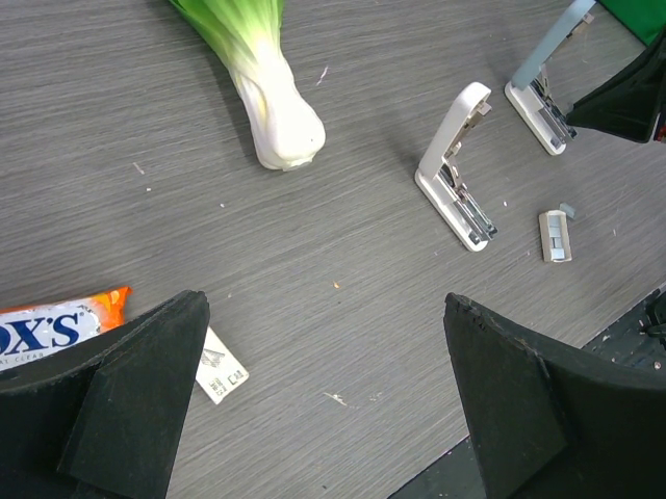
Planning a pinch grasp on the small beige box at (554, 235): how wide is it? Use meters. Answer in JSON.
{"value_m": 0.033}
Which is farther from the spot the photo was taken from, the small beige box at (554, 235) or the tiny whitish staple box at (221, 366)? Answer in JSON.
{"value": "small beige box"}
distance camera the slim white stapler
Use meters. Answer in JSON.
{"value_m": 0.373}
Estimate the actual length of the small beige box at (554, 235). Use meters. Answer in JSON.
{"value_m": 0.059}
